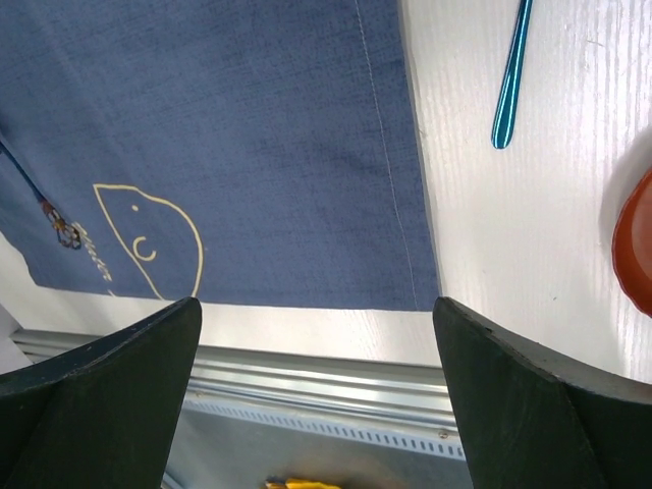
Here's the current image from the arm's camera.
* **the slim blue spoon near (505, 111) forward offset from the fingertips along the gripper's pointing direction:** 12.6 cm
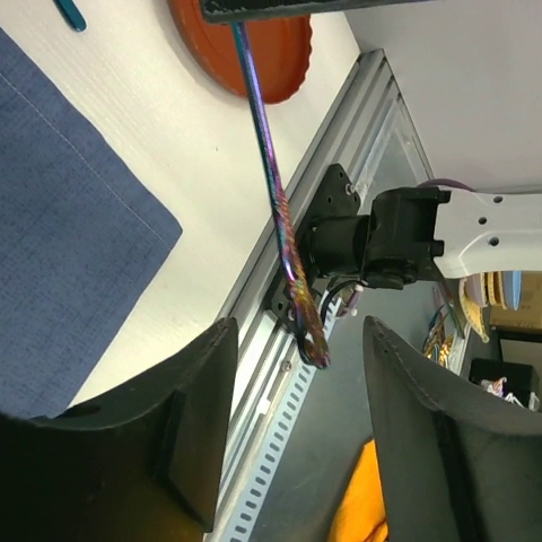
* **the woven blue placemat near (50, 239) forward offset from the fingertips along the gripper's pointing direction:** 10.1 cm
